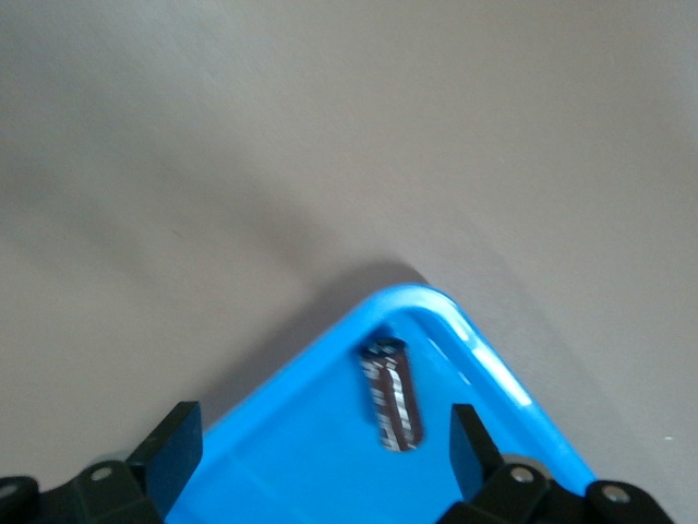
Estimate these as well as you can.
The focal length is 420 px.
distance from camera to the capacitor = 24.0 cm
the capacitor grip opening = 2.5 cm
real length of the capacitor = 6.6 cm
